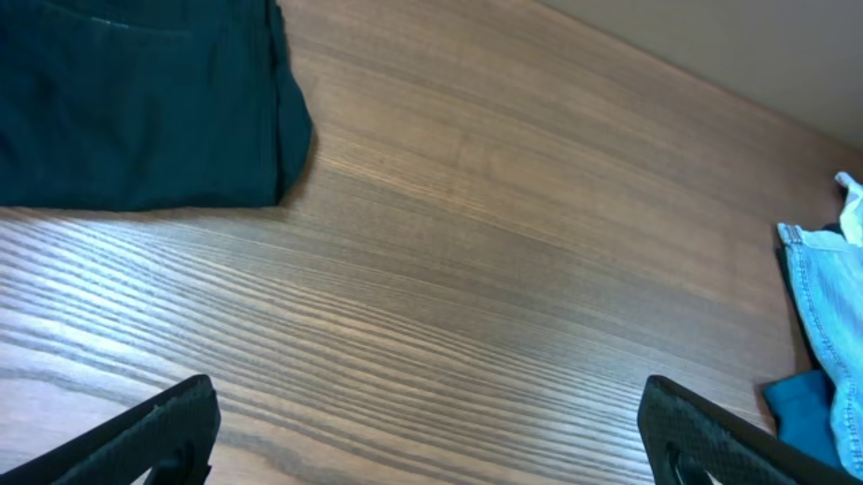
Prompt: The cloth seen at x=154, y=115 is on the left or the right of the end effector?
A: right
B: left
Response: B: left

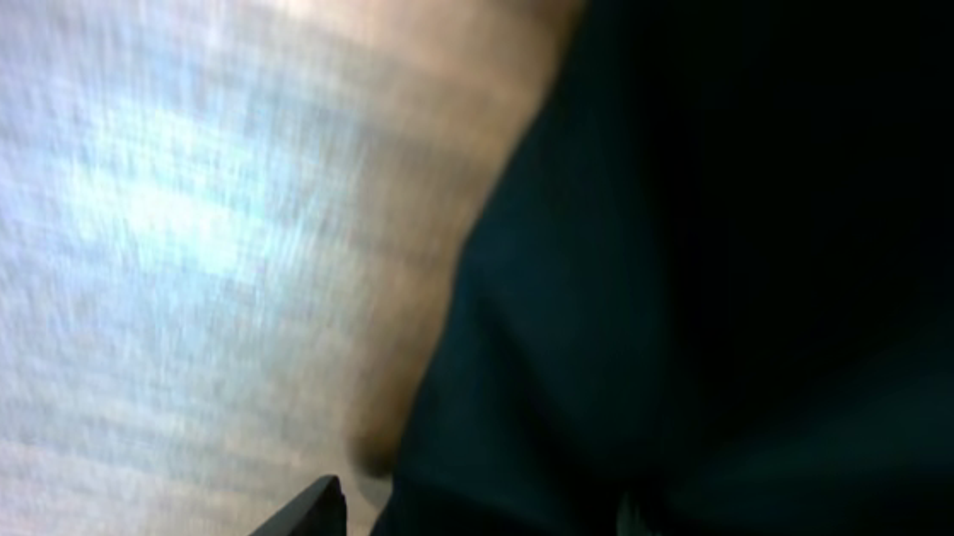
Prompt: The dark cloth seen at x=731, y=355 is on the left or the right of the end effector?
A: right
B: left
Response: A: right

